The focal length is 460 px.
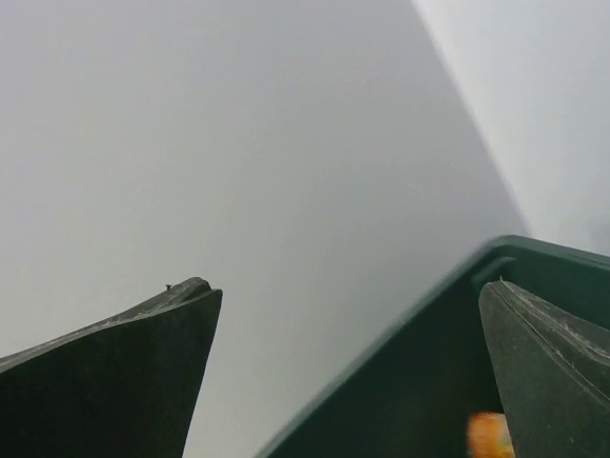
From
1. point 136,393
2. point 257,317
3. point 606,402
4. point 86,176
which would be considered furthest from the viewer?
point 257,317

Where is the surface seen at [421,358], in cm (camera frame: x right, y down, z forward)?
(9.7, 10.7, 37.0)

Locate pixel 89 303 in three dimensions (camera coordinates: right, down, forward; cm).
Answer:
(-18.0, 6.3, 40.7)

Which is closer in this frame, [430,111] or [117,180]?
[117,180]

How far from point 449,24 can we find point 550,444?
384 mm

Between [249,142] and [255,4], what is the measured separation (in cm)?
10.9

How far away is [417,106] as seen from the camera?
430 mm

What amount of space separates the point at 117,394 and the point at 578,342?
9.2 cm

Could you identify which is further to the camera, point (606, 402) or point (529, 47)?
point (529, 47)

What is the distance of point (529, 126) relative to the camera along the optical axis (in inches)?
15.09

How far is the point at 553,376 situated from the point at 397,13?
1.278 feet

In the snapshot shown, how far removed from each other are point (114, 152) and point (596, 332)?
356 millimetres

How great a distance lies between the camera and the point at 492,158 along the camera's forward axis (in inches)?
18.30

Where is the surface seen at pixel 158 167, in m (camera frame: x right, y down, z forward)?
(-0.115, -0.049, 0.380)

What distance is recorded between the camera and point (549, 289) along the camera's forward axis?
33.2cm

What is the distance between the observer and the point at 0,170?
14.01 inches

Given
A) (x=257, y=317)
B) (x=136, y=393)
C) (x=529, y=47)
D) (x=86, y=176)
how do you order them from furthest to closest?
(x=257, y=317) > (x=86, y=176) > (x=529, y=47) > (x=136, y=393)

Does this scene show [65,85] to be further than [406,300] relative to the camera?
No

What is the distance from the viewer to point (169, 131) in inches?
14.66

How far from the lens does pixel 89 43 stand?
0.343 meters

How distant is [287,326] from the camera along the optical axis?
46.4 cm

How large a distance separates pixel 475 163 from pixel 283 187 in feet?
0.679

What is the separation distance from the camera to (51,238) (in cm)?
38.3
